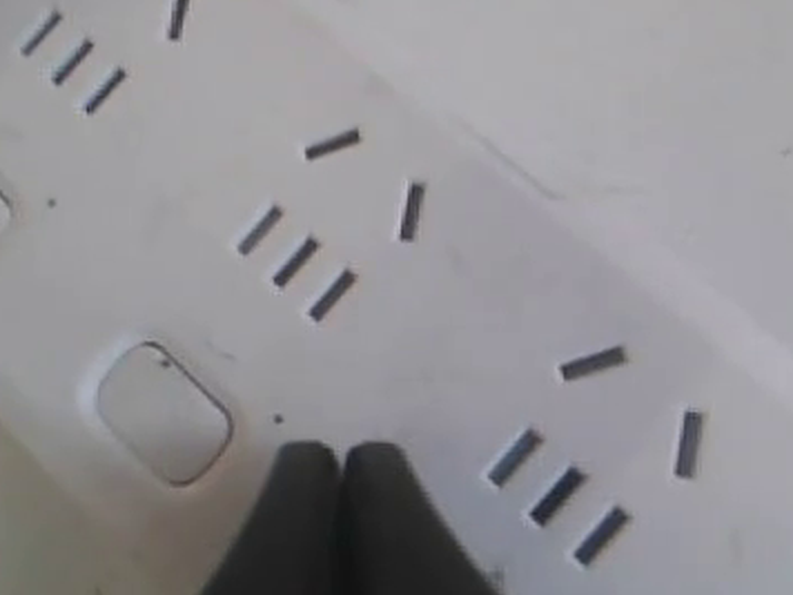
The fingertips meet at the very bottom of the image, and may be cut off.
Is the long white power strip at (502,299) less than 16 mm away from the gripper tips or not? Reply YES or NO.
NO
